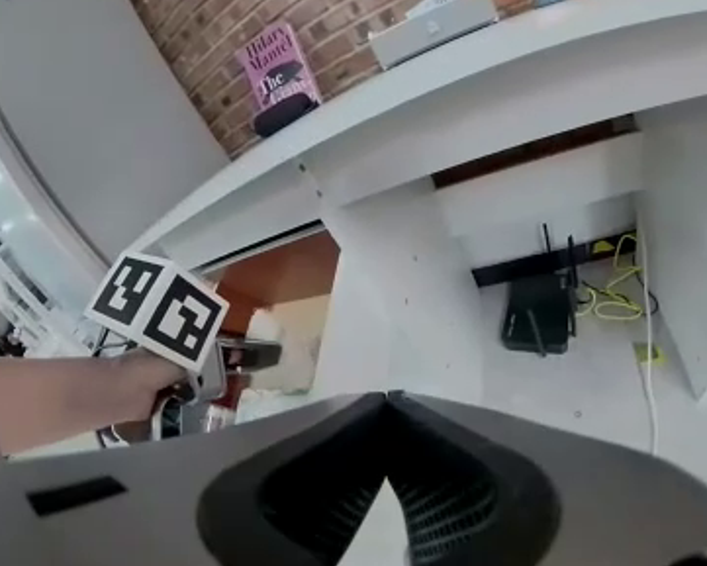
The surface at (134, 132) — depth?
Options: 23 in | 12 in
23 in
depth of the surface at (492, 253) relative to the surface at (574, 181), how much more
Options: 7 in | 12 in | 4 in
12 in
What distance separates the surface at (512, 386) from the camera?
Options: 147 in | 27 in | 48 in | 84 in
27 in
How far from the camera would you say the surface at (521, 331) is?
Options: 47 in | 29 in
29 in
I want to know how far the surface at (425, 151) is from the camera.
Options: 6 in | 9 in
9 in
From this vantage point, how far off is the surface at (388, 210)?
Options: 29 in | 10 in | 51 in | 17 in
17 in
